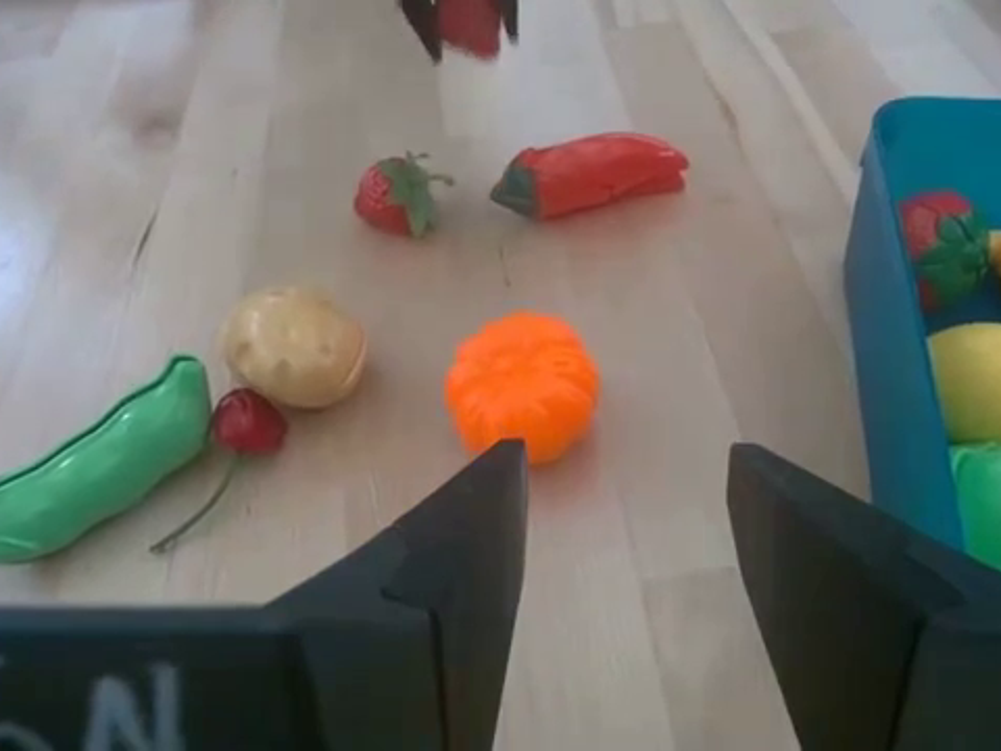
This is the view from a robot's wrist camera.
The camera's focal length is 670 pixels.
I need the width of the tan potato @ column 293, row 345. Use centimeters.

5.2 centimeters.

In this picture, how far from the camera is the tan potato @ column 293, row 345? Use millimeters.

232 millimeters.

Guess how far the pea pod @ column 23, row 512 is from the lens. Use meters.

0.210 meters.

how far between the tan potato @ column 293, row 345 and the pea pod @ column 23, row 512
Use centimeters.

9.6 centimeters.

